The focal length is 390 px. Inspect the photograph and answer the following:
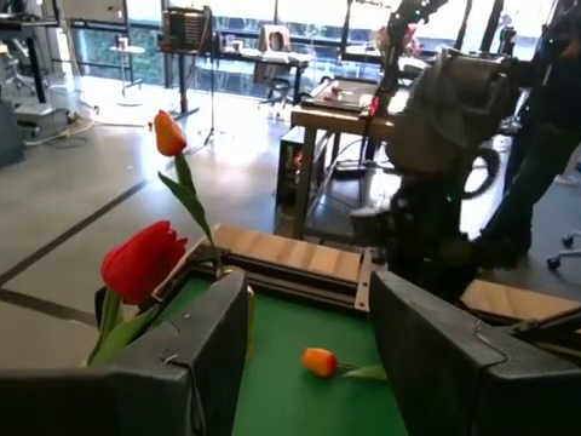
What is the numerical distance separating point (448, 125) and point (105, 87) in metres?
5.424

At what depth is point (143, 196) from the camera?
274.0 centimetres

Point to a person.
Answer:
[571, 109]

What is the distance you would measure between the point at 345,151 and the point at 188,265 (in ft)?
8.671

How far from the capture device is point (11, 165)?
9.784ft

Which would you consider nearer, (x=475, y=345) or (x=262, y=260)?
(x=475, y=345)

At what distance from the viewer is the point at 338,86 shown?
2.384 meters

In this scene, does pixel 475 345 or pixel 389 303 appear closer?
pixel 475 345

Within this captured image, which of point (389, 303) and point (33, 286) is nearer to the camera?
point (389, 303)

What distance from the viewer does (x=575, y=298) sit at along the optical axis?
2.157 m

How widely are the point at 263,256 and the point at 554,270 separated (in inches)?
91.66

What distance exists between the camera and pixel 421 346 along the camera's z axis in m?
0.076

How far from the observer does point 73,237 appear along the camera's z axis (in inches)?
86.75

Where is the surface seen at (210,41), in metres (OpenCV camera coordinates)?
(-0.799, -1.740, 3.842)

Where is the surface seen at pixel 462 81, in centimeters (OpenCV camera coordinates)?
(15.6, -12.4, 36.3)

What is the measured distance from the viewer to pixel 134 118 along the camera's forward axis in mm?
4242

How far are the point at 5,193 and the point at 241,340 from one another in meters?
3.171

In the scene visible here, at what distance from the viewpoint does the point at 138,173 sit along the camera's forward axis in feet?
10.124
